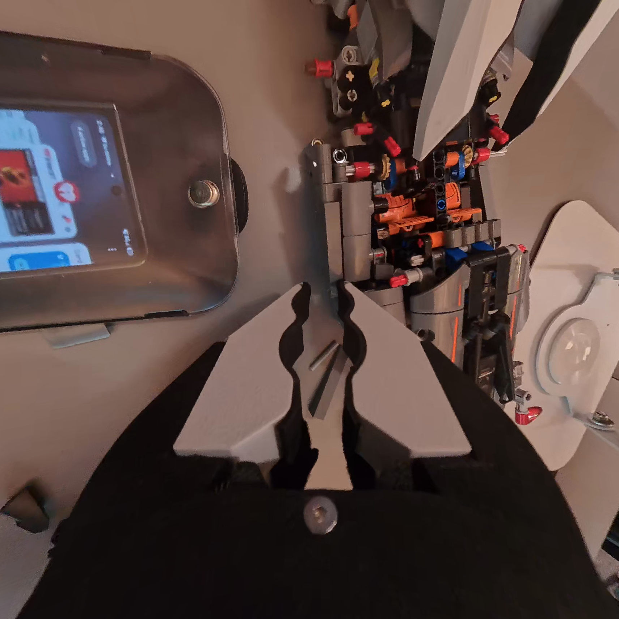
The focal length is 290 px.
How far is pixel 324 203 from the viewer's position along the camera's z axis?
13.8cm

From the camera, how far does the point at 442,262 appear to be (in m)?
0.143

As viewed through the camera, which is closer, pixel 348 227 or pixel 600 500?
pixel 348 227

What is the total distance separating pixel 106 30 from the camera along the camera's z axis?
0.132 meters

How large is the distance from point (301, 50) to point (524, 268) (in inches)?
6.42

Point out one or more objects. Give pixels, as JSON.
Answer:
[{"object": "car", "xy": [427, 228]}]

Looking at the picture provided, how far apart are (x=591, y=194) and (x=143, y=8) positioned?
327 millimetres

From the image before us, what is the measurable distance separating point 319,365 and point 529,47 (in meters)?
0.200

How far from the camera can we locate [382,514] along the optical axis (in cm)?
4.8

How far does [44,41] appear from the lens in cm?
12.0

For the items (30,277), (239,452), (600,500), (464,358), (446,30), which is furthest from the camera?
(600,500)

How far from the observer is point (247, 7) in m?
0.145

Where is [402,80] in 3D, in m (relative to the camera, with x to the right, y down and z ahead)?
(0.043, -0.105, 0.132)

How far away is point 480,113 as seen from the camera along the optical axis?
145 millimetres

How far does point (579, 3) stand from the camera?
11.7 centimetres

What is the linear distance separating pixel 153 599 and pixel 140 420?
0.123 ft

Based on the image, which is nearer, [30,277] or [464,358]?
[30,277]

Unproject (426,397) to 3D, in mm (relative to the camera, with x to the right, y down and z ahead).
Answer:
(30, 23, 73)
